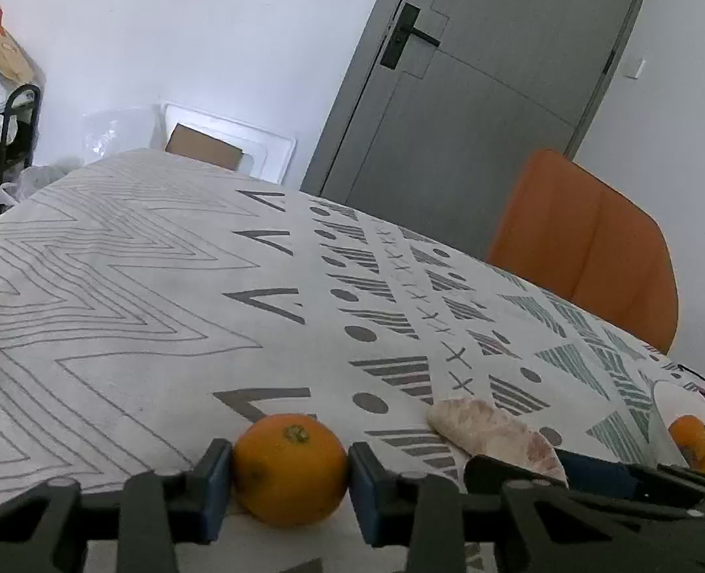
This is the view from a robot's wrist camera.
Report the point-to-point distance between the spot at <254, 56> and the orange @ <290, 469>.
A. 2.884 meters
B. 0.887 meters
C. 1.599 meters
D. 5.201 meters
C
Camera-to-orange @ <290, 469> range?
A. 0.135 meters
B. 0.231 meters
A
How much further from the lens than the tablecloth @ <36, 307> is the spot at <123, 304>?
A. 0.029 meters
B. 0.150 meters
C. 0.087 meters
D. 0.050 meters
A
